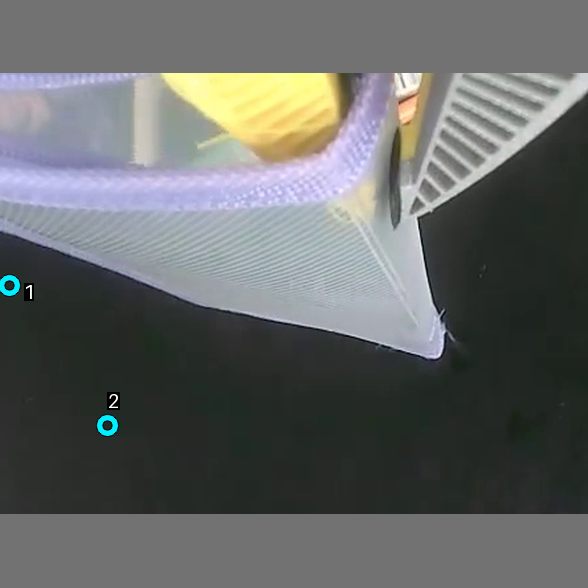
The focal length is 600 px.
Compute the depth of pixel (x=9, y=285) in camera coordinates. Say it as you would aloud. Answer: Thirty-eight centimetres
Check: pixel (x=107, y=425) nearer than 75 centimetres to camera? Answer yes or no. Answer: Yes
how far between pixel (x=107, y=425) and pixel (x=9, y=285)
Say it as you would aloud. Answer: Eleven centimetres
